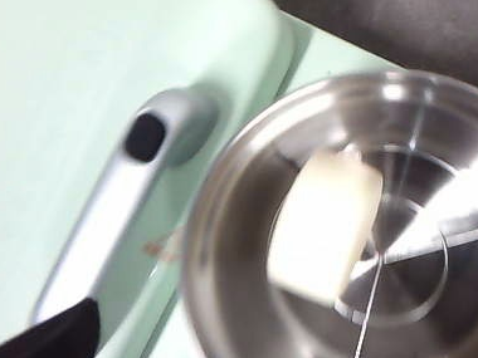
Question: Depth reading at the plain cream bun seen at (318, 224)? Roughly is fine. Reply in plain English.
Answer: It's about 220mm away.

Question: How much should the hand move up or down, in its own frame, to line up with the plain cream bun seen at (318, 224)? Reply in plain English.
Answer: You'd move 24mm down.

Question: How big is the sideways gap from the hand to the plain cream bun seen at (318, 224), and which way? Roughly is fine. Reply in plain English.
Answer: Best guess: 7mm to the right.

